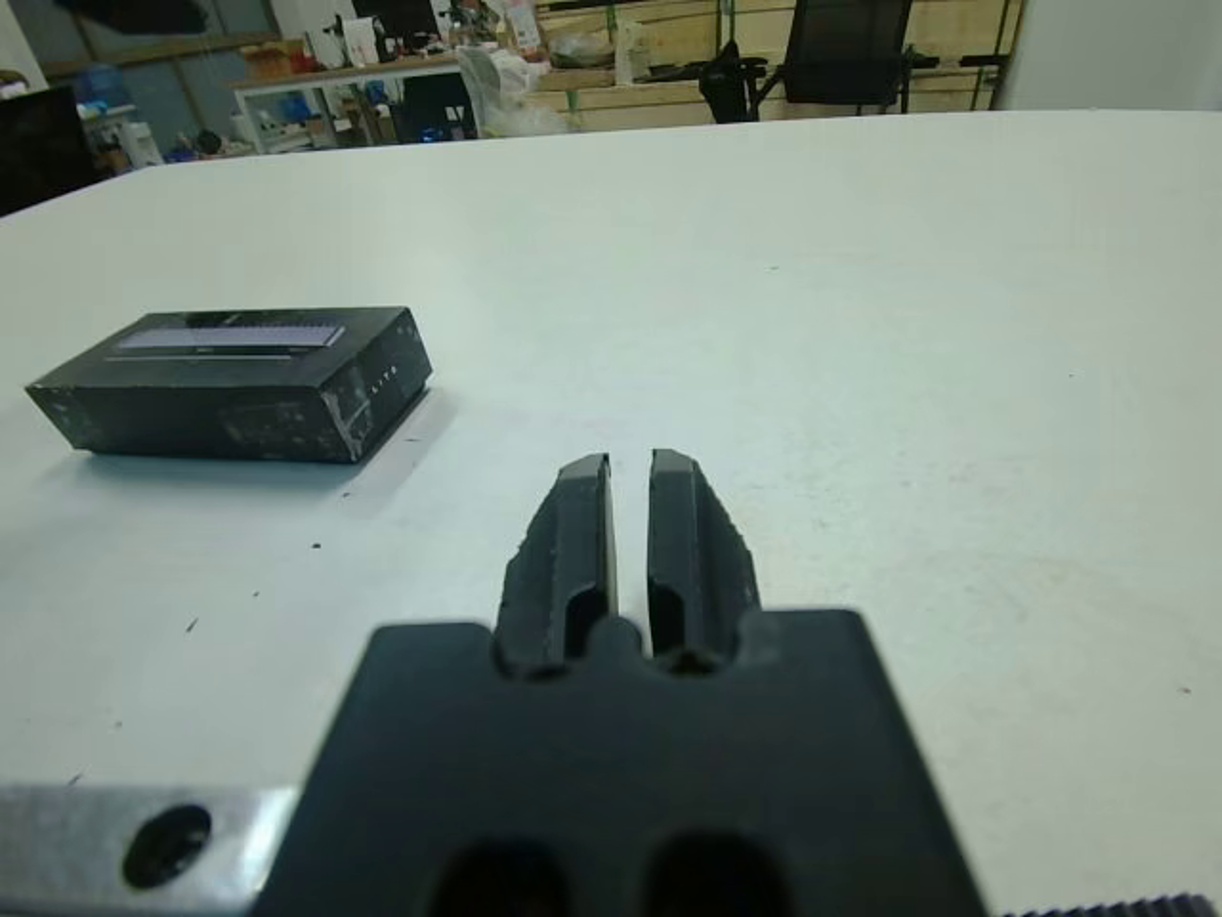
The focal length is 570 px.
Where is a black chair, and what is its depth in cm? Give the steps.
Location: (841, 41)
Edges: (710, 64), (917, 52)
Size in the image = √((917 − 710)² + (64 − 52)²) = 207 px
Physical size ≈ 70.2 cm
Depth = focal length × physical size ÷ size in the image = 570 × 70.2 ÷ 207 = 193.3 cm
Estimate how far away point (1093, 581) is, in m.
0.12
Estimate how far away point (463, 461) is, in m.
0.17
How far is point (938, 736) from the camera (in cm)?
9.9
